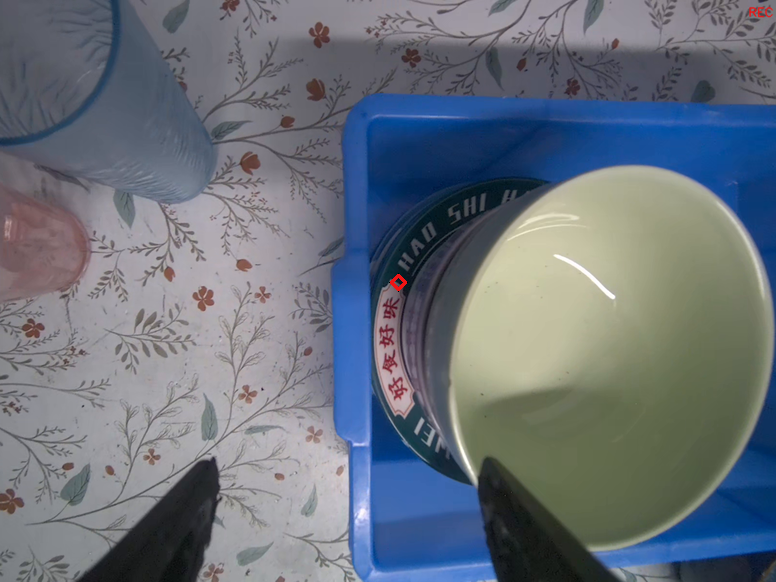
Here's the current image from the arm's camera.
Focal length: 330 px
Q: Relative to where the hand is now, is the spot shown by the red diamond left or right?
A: Right.
